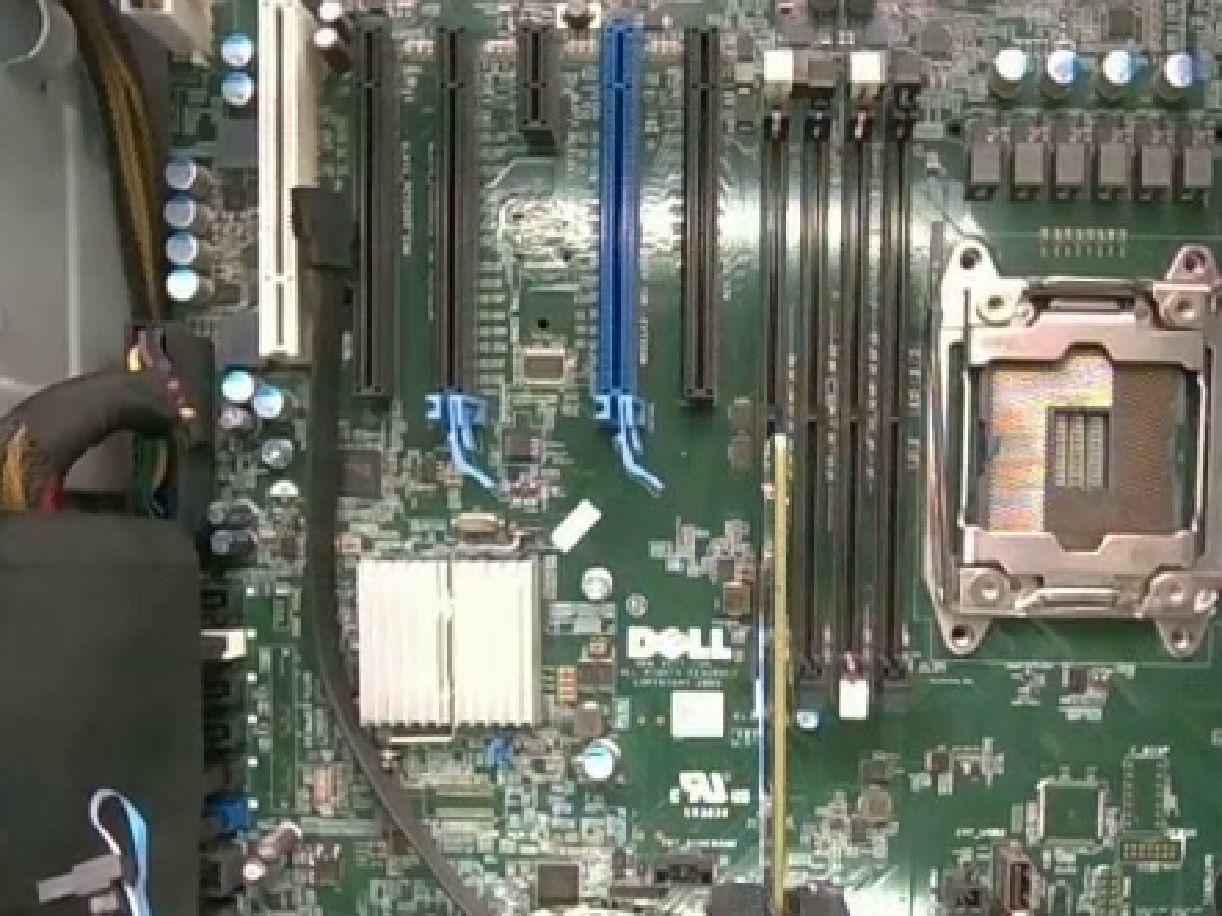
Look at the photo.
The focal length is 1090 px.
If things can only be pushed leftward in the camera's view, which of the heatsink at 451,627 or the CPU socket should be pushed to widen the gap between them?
The heatsink

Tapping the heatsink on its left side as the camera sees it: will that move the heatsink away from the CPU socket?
No

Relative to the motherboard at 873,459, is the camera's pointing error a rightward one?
No

